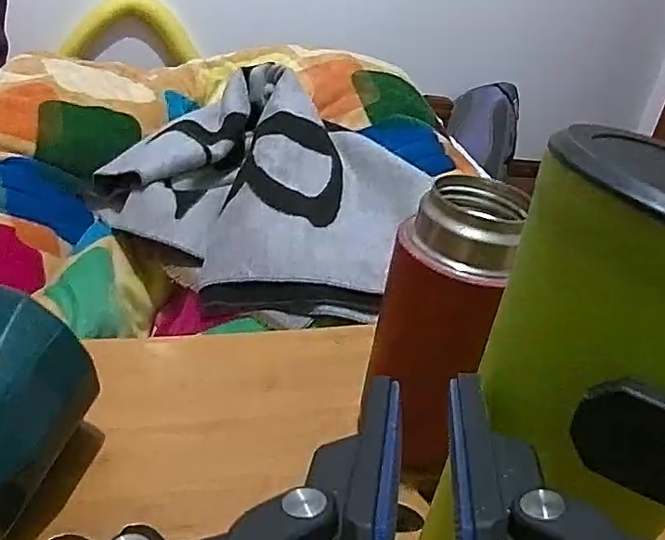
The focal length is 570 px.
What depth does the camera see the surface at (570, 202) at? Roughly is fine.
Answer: ~89 millimetres
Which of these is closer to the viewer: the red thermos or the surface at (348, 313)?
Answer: The red thermos
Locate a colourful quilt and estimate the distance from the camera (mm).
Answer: (78, 198), 634 millimetres
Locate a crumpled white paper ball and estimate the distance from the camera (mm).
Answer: Can't see any crumpled white paper ball
